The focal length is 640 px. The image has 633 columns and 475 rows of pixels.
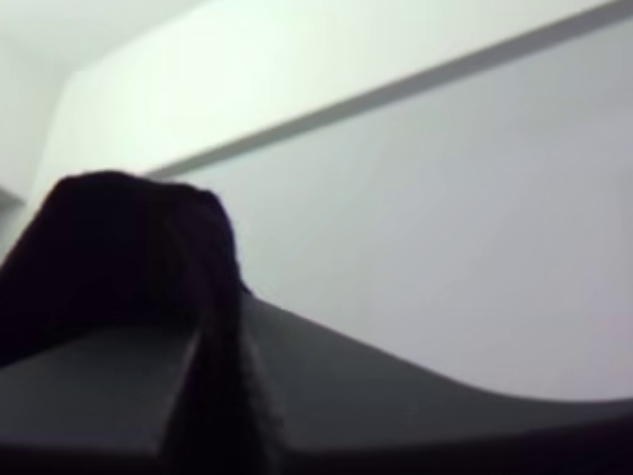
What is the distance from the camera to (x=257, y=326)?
0.081m

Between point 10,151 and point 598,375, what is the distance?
1.431 m

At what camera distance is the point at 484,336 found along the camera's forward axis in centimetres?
70.0

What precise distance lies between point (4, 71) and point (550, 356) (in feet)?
4.890

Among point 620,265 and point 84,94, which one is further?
point 84,94

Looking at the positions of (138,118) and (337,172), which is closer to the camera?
(337,172)

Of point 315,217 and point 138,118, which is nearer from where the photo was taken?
point 315,217

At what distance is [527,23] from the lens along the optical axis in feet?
2.694

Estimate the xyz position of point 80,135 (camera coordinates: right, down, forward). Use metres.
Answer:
(-0.560, -0.238, 1.439)

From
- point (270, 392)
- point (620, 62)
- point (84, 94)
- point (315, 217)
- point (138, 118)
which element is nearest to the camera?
point (270, 392)

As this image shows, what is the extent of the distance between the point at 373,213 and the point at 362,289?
0.107 m

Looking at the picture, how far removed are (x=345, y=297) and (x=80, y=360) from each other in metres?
0.769

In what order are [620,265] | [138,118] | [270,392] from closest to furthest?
[270,392], [620,265], [138,118]

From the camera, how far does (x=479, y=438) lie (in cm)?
4.3

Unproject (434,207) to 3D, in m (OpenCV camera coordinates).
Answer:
(0.151, -0.035, 0.806)

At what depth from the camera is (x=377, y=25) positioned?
0.993 metres

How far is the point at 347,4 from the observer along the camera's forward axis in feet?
3.484

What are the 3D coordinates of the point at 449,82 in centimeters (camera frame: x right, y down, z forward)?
(19.0, -21.0, 86.6)

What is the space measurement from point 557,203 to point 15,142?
1341mm

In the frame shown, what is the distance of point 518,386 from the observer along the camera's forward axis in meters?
0.652

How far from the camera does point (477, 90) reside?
83.4 centimetres

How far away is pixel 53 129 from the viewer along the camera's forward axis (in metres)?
1.553

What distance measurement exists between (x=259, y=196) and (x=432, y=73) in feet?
1.074
